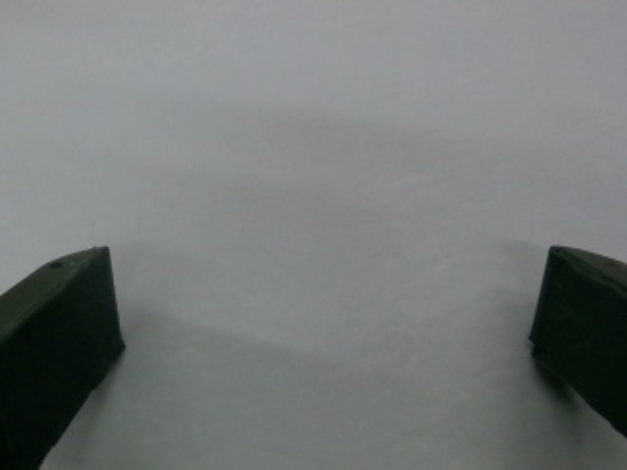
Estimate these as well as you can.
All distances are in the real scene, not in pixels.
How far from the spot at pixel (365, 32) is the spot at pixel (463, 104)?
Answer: about 4.7 cm
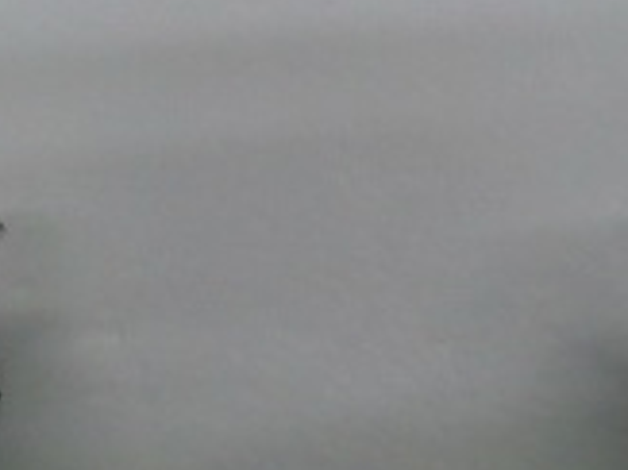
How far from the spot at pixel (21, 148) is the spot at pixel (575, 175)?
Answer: about 7.7 cm
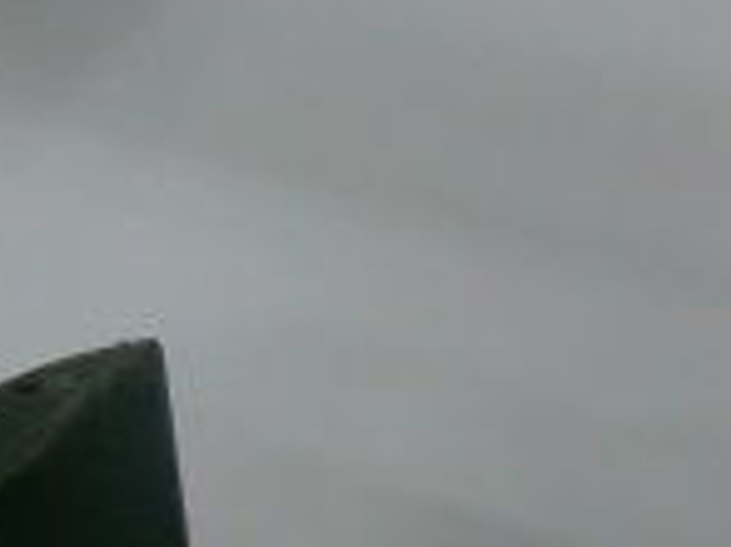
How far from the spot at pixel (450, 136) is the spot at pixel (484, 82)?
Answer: about 1.1 cm
